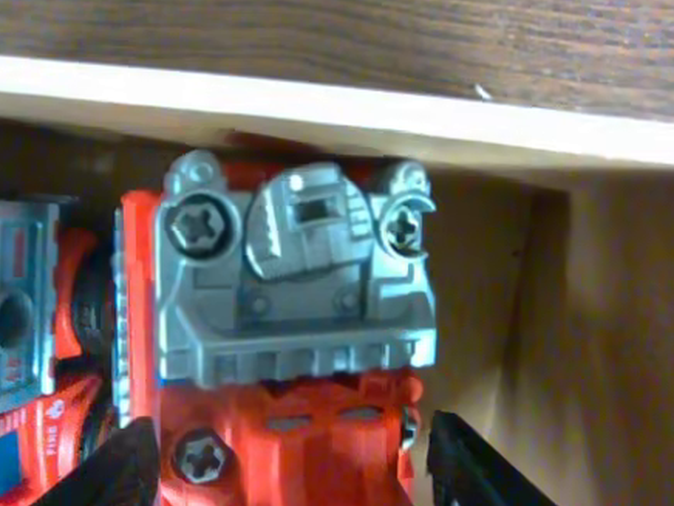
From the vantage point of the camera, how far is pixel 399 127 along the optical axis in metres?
0.064

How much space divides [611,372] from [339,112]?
0.266ft

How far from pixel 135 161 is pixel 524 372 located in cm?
13.5

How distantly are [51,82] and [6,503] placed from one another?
106mm

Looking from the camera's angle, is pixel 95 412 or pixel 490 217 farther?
pixel 490 217

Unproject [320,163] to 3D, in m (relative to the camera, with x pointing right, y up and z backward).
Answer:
(-0.003, 0.018, -0.100)

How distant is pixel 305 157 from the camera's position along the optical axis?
11.1 cm

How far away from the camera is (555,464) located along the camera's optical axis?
0.127 metres

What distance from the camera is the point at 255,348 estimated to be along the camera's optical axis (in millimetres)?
94

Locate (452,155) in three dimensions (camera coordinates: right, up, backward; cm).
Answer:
(2.0, 1.7, -9.3)

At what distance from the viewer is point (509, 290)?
0.525ft

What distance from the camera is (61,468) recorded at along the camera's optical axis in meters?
0.124

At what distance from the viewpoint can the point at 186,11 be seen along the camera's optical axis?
156mm

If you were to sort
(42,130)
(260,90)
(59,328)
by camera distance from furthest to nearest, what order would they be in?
1. (42,130)
2. (59,328)
3. (260,90)

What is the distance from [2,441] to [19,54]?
12.6 cm

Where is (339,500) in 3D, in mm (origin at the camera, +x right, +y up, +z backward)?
(0, -48, -97)

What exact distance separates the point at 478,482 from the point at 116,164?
5.47 inches

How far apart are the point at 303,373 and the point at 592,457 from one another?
0.064 meters

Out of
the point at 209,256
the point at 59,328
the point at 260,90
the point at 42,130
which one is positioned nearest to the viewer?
the point at 260,90

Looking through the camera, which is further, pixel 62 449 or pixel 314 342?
pixel 62 449

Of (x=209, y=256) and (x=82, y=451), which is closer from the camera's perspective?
(x=209, y=256)

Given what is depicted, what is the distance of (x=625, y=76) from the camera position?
15.7 cm

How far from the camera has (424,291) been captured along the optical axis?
10.6 cm
